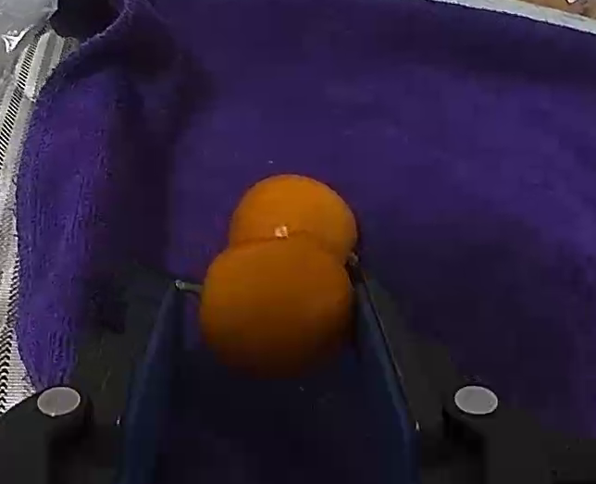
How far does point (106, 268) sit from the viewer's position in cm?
12.8

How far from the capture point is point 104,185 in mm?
136

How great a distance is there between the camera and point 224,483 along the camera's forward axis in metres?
0.126

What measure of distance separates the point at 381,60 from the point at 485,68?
53 millimetres

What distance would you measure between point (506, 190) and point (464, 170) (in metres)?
0.019

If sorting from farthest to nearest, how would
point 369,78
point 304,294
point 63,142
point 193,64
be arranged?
point 369,78 → point 193,64 → point 63,142 → point 304,294

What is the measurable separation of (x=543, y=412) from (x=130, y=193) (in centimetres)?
13.5

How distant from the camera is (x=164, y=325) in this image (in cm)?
10.4

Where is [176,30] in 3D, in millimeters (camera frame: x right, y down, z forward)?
(-46, -80, 202)

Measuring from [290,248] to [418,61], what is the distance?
151mm

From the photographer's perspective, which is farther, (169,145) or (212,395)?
(169,145)

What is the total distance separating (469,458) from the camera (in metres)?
0.075

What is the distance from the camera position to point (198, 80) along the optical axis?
0.666ft

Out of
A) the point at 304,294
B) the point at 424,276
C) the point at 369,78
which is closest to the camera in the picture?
the point at 304,294

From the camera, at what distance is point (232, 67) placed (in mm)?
212

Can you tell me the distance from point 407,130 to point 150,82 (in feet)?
0.336

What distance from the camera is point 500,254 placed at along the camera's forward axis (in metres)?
0.188

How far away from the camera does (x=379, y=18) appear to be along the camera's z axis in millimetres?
224

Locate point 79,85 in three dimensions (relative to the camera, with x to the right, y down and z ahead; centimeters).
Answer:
(-6.3, -4.3, 15.0)

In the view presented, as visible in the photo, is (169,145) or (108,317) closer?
(108,317)

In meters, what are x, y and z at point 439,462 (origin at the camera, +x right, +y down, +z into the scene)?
(0.020, 0.032, 0.075)

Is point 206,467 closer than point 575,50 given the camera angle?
Yes

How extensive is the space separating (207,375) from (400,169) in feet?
0.343
